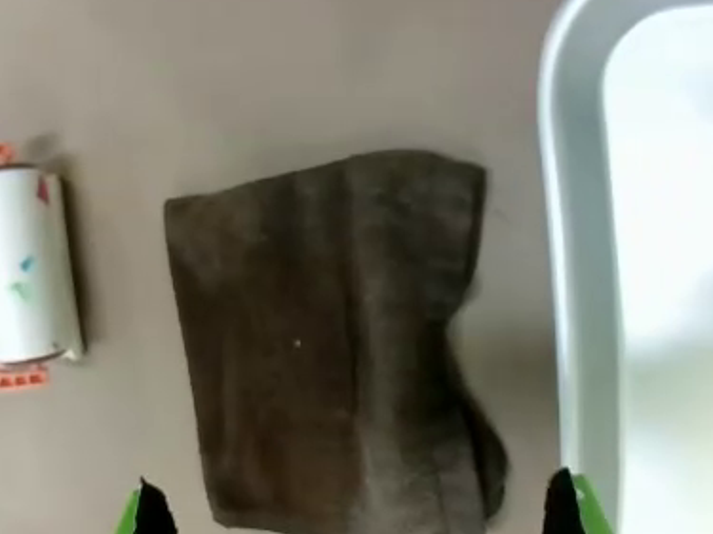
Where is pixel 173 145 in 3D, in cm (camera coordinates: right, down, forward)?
(-8.9, -6.0, 32.7)

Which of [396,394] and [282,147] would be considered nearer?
[396,394]

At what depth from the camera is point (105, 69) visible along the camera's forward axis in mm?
346

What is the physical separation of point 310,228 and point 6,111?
25.3cm

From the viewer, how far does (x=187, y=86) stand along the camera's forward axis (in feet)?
1.04

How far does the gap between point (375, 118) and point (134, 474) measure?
0.827ft

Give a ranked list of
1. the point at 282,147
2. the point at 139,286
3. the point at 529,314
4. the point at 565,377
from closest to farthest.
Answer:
1. the point at 565,377
2. the point at 529,314
3. the point at 282,147
4. the point at 139,286

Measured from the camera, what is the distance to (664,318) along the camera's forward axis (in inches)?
8.76

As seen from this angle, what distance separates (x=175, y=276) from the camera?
324 millimetres

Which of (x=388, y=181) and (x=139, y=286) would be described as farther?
(x=139, y=286)

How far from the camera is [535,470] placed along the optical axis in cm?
25.5

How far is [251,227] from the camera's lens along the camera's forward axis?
29.3 cm

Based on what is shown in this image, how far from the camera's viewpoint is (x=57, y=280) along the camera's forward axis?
357mm

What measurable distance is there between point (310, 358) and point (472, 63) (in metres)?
0.14

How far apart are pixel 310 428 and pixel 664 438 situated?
0.474 feet

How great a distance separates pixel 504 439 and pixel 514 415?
1.1cm

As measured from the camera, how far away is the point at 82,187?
1.206 ft

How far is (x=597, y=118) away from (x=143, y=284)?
240 mm

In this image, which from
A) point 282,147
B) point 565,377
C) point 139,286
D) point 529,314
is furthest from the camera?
point 139,286

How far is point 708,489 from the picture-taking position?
21.9cm

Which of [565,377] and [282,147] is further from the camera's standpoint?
[282,147]

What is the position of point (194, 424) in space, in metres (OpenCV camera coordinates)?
(-0.084, 0.082, 0.347)

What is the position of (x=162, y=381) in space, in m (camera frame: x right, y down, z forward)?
(-0.103, 0.060, 0.355)
